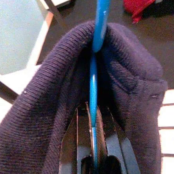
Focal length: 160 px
What depth would a depth sensor at the camera report for the spot at pixel (23, 108)? Give it in mm. A rough figure will do. Digits only.
Answer: 72
how far away is the spot at pixel (124, 97) from the camera in this shot
Give it in mm. A rough figure will do. Digits only.
Answer: 95
Find the depth of the spot at pixel (50, 155). Give it in mm. A rough figure will do. Digits only.
Answer: 84
